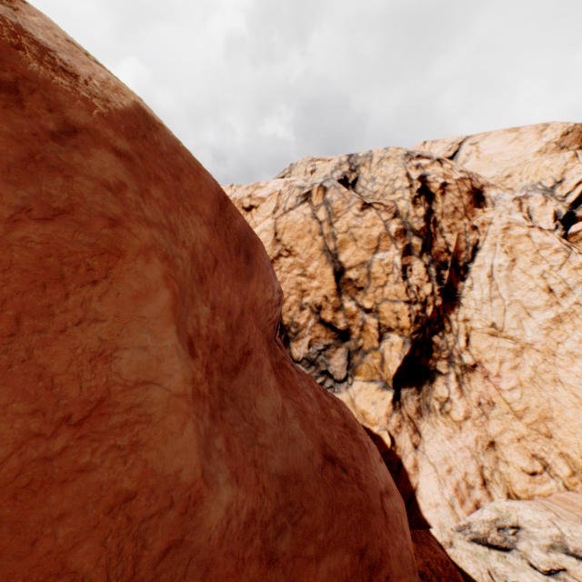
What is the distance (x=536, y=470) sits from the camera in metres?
15.6

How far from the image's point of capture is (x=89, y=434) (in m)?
1.30

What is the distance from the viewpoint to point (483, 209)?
23.4 metres

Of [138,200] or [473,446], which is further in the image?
[473,446]

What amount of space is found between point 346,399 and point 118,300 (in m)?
20.1

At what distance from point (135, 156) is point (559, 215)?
30427 millimetres

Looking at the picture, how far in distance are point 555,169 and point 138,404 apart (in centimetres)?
3268

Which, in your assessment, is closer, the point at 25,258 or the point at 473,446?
the point at 25,258

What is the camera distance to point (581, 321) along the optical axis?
61.2 ft

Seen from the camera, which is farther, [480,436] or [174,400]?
[480,436]

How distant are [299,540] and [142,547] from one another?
5.10 ft

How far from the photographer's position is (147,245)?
65.9 inches

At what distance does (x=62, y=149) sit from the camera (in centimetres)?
139

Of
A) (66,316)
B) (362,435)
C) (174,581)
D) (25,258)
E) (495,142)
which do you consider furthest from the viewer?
(495,142)

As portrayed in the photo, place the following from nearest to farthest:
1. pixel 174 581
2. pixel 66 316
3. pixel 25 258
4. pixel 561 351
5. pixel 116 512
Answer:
pixel 25 258 → pixel 66 316 → pixel 116 512 → pixel 174 581 → pixel 561 351

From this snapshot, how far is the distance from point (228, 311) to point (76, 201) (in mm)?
1629

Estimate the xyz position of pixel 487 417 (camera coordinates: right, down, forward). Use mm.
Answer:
(11628, 7493, 17188)

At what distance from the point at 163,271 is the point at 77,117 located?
89cm

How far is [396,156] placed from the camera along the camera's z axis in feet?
70.0

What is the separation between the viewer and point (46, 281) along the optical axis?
1.22 m

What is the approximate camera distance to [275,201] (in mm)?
24047

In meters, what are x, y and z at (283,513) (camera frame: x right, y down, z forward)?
(-0.07, 1.90, 2.49)

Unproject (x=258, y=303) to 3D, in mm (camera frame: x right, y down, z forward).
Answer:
(-401, 152, 3613)
